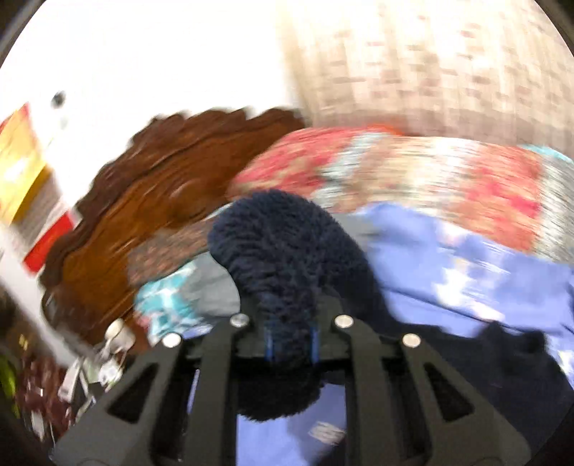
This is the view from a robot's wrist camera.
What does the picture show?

A gripper holds a bunched dark navy cloth above a bed with blue bedding and a carved wooden headboard.

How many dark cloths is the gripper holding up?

Just one

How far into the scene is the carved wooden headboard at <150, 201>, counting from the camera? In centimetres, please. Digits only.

79.9

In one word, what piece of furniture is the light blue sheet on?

Bed

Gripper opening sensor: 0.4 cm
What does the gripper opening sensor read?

0.4 cm

